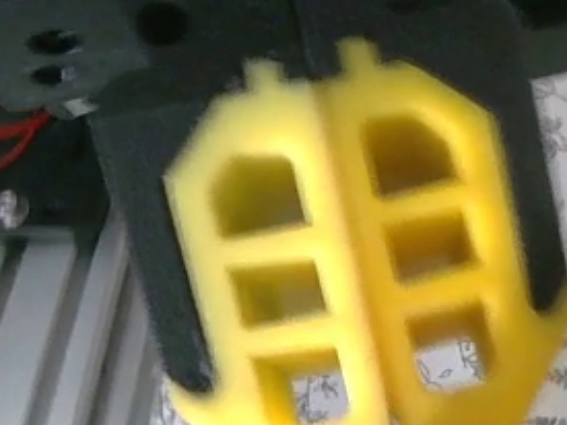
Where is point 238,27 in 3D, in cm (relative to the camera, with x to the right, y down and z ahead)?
(-0.5, -2.2, 9.9)

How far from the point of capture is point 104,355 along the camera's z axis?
0.325 m

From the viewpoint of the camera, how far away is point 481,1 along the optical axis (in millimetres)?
93

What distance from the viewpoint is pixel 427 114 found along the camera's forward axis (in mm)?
94

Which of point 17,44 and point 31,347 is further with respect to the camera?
point 31,347

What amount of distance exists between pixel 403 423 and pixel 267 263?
2.6 centimetres

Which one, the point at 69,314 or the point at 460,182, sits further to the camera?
the point at 69,314

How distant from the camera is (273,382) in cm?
10.0

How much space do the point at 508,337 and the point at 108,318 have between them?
0.843 feet

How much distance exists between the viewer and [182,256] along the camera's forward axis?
98 mm

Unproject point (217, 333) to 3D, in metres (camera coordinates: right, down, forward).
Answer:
(-0.007, 0.014, 0.097)

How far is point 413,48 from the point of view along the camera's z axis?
94mm

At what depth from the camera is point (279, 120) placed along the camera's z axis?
9.5 centimetres

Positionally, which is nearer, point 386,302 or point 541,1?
point 386,302

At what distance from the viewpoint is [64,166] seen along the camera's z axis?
367 millimetres

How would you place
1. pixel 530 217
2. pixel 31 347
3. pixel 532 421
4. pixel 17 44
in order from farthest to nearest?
pixel 31 347
pixel 532 421
pixel 17 44
pixel 530 217

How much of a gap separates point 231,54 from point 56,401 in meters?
0.247

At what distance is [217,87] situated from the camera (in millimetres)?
97

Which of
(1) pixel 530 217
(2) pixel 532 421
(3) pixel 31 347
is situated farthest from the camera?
(3) pixel 31 347

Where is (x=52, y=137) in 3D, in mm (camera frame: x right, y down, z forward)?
(-100, -33, 378)
